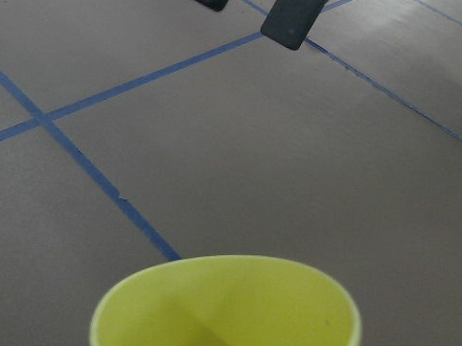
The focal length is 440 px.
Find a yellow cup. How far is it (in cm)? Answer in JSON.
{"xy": [209, 301], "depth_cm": 16.6}
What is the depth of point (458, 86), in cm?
64.4
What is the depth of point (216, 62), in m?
0.527
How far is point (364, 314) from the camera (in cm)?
32.4
